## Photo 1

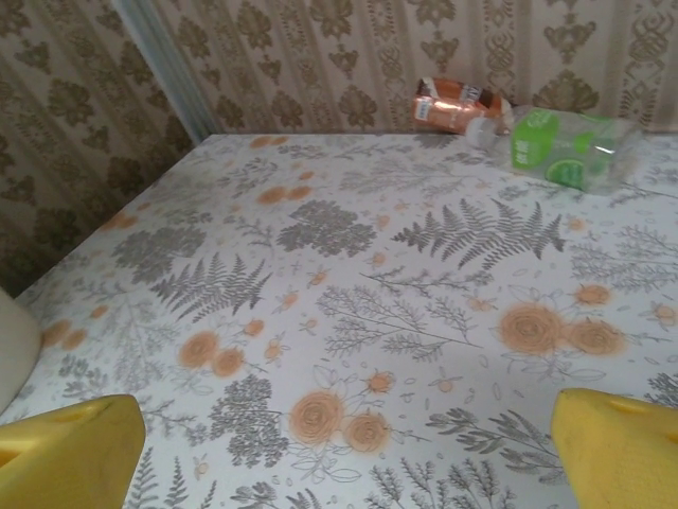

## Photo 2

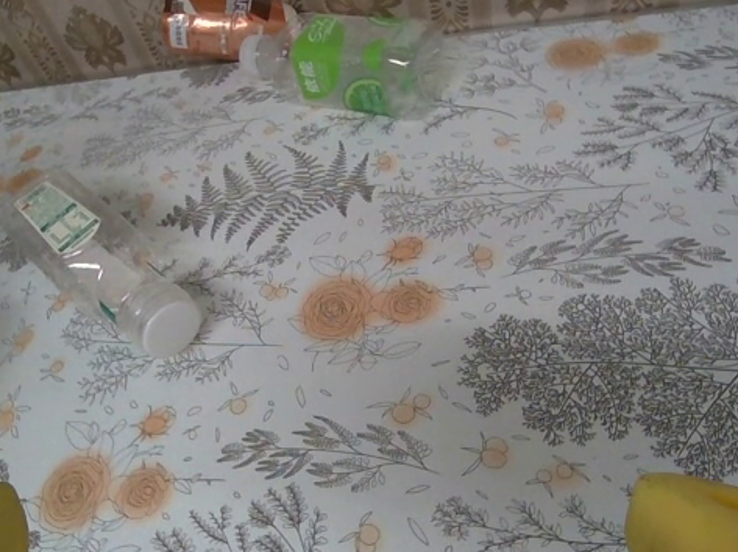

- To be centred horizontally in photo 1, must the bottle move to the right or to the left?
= left
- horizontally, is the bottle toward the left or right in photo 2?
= left
